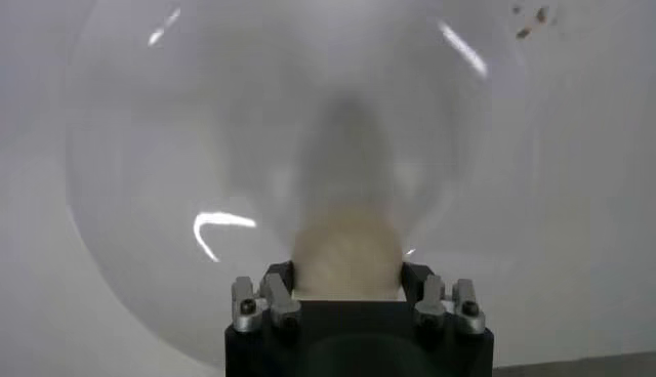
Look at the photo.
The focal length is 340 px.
the baozi @ 345,256 depth value:
0.217 m
the plate @ 186,155 range from camera:
0.236 m
distance from the baozi @ 345,256 to pixel 505,232:
0.142 m
range to pixel 538,253:
0.279 m
pixel 169,293 depth (from camera):
0.248 m
pixel 461,68 depth from viewpoint:
0.241 m
depth of pixel 480,199:
0.263 m
